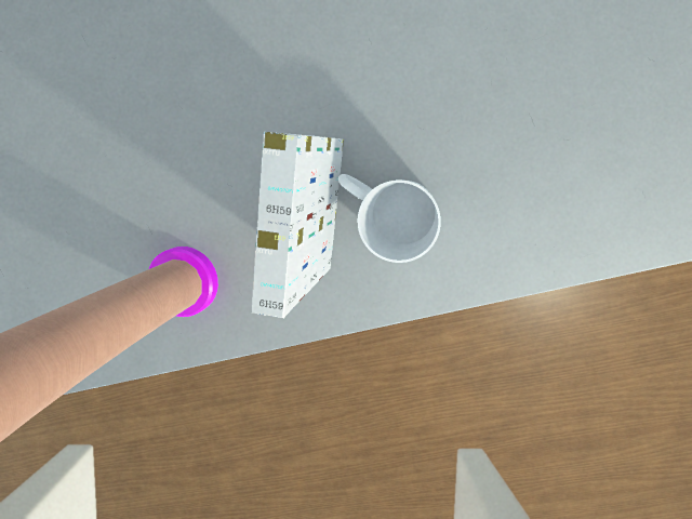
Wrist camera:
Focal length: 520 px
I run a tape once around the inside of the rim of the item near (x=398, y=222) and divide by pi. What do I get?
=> 8 centimetres
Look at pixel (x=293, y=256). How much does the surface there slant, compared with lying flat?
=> 89 deg
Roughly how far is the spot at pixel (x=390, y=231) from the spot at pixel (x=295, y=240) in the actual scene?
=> 19 centimetres
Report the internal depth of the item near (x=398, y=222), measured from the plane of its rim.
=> 7 centimetres
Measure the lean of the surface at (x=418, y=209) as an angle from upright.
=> 90 deg
